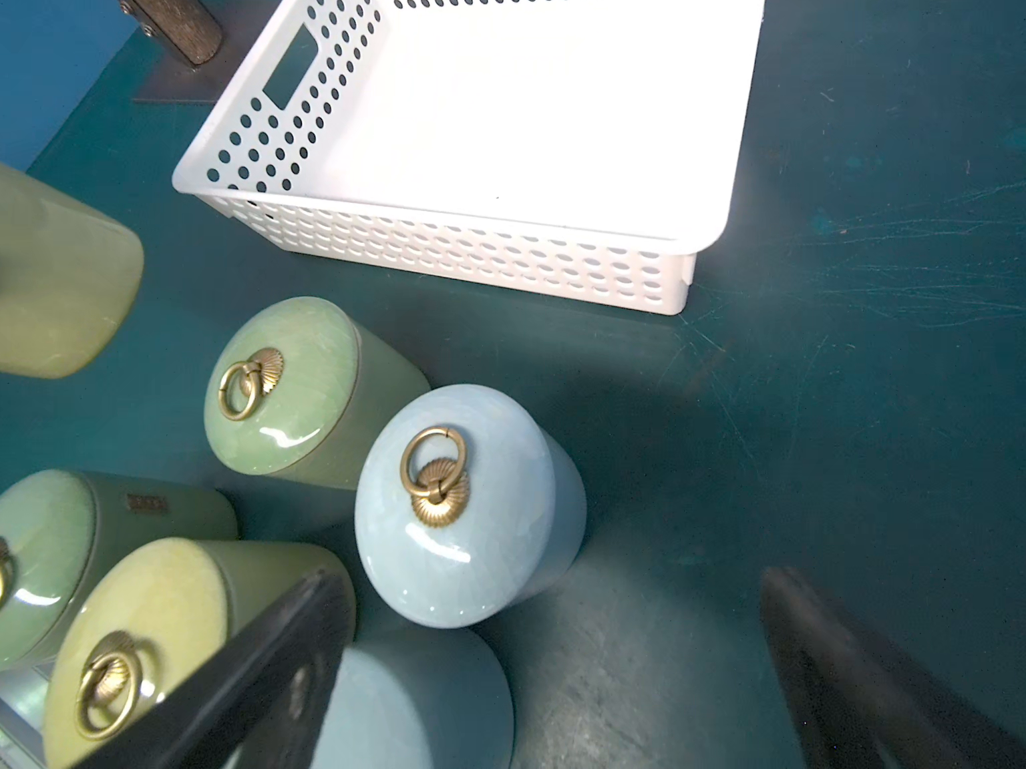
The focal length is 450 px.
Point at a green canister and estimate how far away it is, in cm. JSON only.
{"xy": [311, 383], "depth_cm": 20.3}
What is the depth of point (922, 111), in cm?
27.8
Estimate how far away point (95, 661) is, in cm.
16.5
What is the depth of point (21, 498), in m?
0.209
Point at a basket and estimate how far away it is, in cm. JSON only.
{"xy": [489, 127], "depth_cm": 35.6}
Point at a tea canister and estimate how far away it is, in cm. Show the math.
Location: (471, 492)
Edges: (412, 402), (512, 603)
Size in the image = sqrt((512 - 412)^2 + (603 - 402)^2) = 225 px
Real size: about 8.1 cm
Depth = focal length * real size / size in the image = 450 * 8.1 / 225 = 16.2 cm
